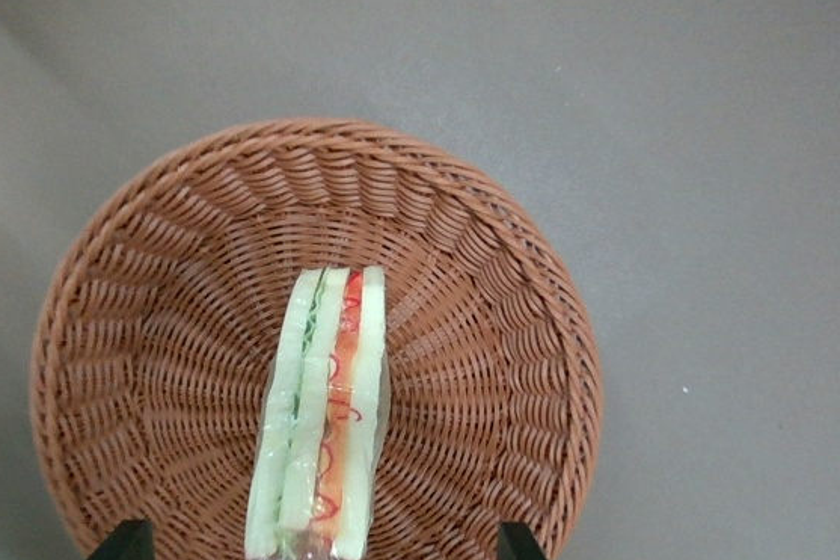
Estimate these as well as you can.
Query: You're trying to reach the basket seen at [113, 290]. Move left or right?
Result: left
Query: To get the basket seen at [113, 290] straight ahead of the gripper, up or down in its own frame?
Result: up
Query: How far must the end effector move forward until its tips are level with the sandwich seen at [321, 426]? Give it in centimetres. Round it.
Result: 9 cm
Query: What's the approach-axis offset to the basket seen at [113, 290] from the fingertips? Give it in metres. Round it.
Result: 0.16 m
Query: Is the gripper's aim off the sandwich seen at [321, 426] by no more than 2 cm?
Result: yes
